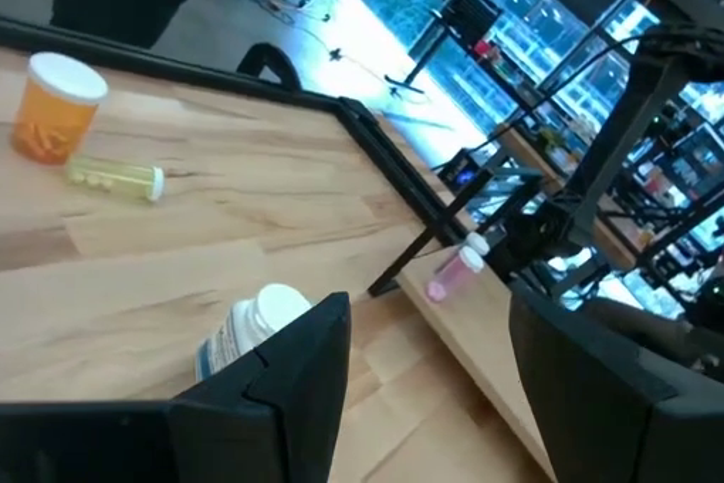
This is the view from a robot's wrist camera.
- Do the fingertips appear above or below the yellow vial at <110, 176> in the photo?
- In the photo, the fingertips are below the yellow vial at <110, 176>.
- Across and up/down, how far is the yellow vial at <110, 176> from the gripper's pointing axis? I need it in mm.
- The gripper should go 222 millimetres left and 24 millimetres down.
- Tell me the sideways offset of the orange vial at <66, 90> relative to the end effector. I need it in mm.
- About 221 millimetres left.
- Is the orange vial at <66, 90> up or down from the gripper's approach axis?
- You'd move up.
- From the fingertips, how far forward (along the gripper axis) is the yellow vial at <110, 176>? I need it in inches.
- The yellow vial at <110, 176>: 9.5 inches.
